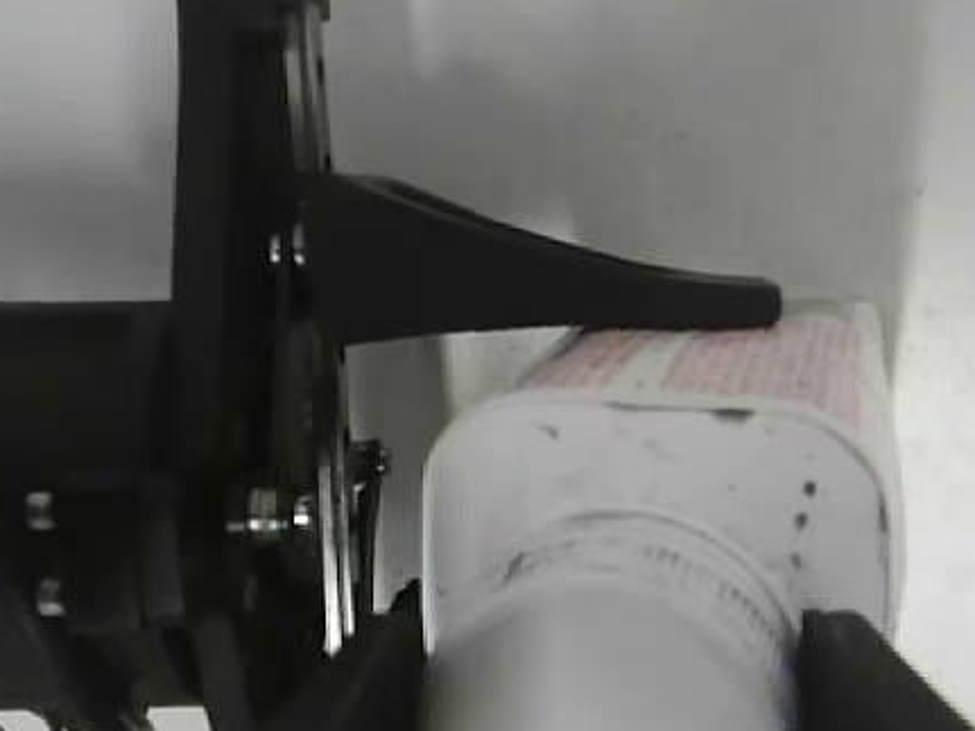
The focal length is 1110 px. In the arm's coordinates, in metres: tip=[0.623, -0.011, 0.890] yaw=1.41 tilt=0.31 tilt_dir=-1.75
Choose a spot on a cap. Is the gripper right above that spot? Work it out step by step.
Cap: at (607, 727)
Where the gripper would land: (614, 694)
Offset right in the picture ≈ 0.004 m
Offset up in the picture ≈ 0.007 m, ignoring height (the point only appears below the landing spot because of the viewpoint)
Picture right, in the arm's axes = (cos(yaw), sin(yaw)) = (cos(1.41), sin(1.41)) = (0.160, 0.987)
Picture up, in the arm's axes = (-sin(yaw), cos(yaw)) = (-0.987, 0.160)
Move = offset right × picture right + offset up × picture up = 0.004 × (0.160, 0.987) + 0.007 × (-0.987, 0.160) = (-0.006, 0.005) m
Target = tip + move = (0.623, -0.011) + (-0.006, 0.005) = (0.617, -0.006) m
Distance to move = √((-0.006)² + 0.005²) = 0.008 m
Lined up (within 0.02 m)? 0.008 < 0.02, so yes
